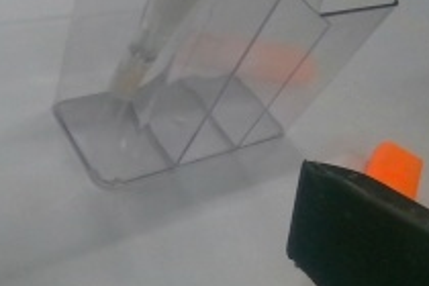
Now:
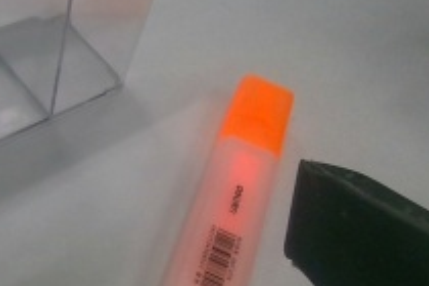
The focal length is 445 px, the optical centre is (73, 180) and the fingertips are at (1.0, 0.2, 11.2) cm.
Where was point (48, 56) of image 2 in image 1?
[236, 106]
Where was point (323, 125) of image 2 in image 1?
out of view
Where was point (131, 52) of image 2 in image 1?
[298, 111]
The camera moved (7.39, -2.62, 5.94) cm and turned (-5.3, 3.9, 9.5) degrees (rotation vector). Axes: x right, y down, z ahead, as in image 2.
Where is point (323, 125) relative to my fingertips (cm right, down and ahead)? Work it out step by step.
Same point in image 1: out of view, so can't triangulate
Depth: about 20.4 cm
Right of the camera = (x - centre x) * depth / focal length = (323 - 73) * 20.4 / 445 = 11.5 cm
Down from the camera = (y - centre y) * depth / focal length = (125 - 180) * 20.4 / 445 = -2.5 cm
From the fingertips = (right, down, depth) - fingertips = (11.5, -2.5, 20.4) - (1.0, 0.2, 11.2) = (10.5, -2.7, 9.2) cm
If I closed now, would that point be between the fingertips? no
